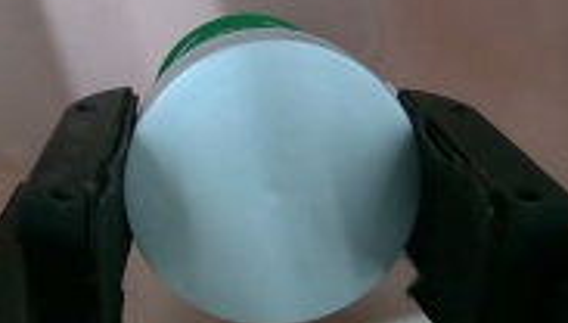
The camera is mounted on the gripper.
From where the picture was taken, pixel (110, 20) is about 0.213 m away.
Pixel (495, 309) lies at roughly 0.078 m from the camera.
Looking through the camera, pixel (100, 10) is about 0.212 m away.
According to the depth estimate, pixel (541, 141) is 0.138 m from the camera.
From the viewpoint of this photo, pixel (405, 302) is 0.107 m away.
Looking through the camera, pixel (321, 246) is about 0.092 m away.
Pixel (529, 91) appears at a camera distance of 0.141 m.
